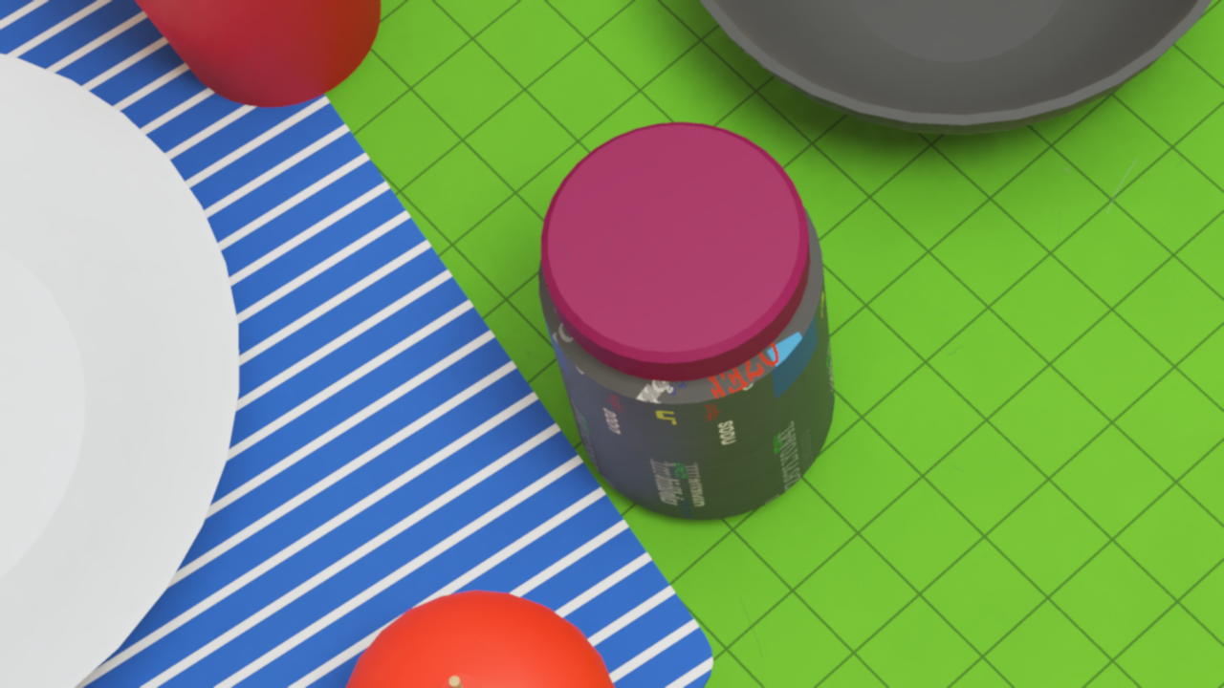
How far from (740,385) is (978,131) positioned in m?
0.12

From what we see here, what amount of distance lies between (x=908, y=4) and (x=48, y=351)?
0.26 metres

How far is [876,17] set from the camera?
84.5cm

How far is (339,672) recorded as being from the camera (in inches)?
30.86

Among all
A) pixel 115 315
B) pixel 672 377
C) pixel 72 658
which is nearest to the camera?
pixel 672 377

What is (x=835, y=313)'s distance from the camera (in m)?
0.81

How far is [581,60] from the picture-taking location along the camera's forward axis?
2.801 feet

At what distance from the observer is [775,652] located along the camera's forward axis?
77.5 centimetres

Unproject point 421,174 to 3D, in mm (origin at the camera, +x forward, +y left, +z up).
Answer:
(844, 54, 48)

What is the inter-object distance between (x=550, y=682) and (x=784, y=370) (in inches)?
3.72

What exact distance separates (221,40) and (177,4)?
2.4 centimetres

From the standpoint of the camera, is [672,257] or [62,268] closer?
[672,257]

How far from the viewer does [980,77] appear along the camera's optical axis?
832mm

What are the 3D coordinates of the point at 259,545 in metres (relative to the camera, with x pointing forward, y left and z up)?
(0.801, 0.095, -0.054)

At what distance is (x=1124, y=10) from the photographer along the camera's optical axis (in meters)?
0.83

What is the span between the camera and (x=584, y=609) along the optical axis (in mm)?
784

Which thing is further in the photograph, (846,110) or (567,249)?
(846,110)
